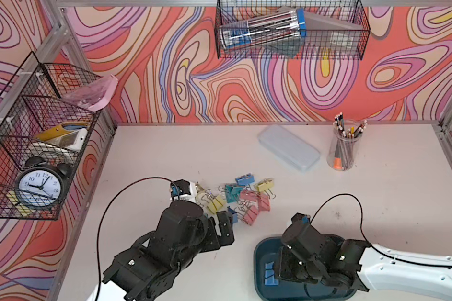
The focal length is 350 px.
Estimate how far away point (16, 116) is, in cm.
74.6
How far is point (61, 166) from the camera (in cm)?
71.7
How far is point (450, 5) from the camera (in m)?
0.96
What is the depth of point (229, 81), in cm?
113.3
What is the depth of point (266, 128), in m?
1.21
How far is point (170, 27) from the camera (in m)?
1.00
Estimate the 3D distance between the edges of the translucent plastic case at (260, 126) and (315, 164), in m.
0.24
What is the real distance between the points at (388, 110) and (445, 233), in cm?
46.4
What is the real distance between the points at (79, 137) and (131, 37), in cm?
40.6
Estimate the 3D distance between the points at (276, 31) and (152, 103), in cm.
57.4
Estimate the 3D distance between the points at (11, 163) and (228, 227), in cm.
47.5
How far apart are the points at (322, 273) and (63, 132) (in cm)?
60.8
